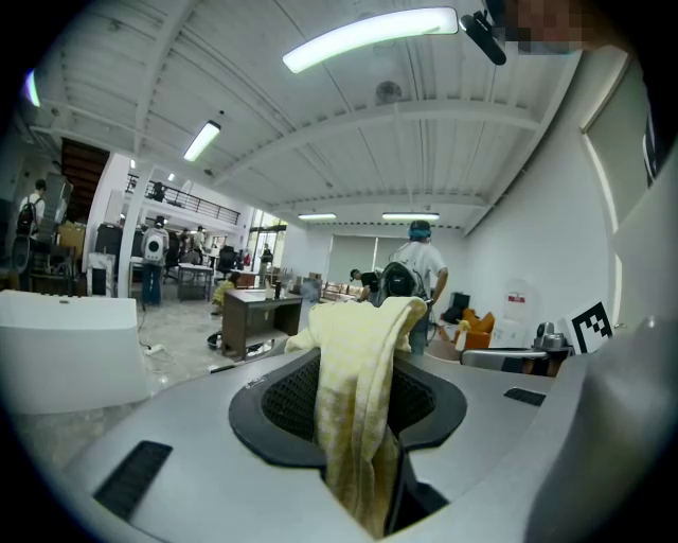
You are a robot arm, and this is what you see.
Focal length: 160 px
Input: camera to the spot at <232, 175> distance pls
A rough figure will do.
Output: Estimated at 247 cm.
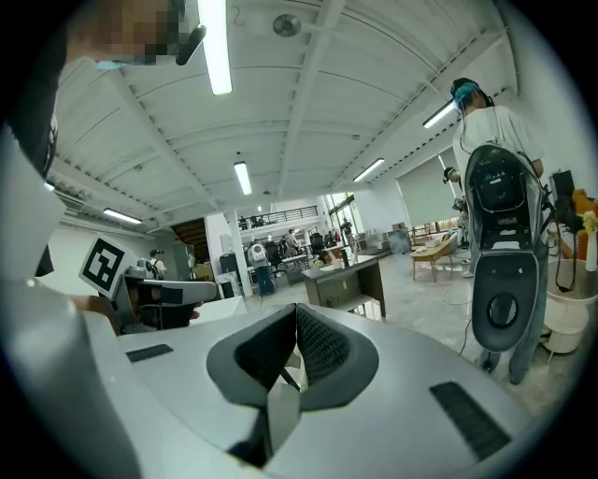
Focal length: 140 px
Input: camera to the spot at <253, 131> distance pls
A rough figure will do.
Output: Estimated at 177 cm.
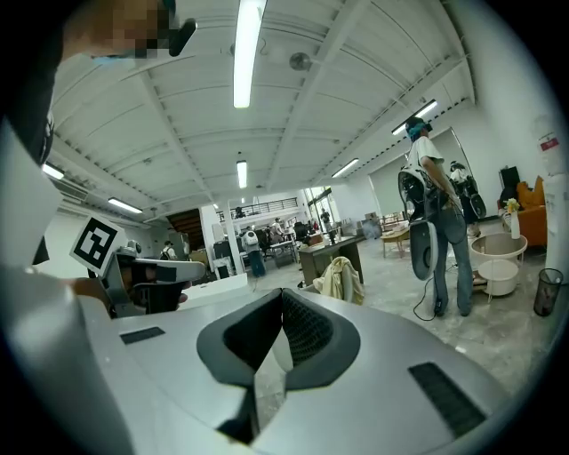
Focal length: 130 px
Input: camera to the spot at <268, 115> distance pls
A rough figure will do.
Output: Estimated at 174 cm.
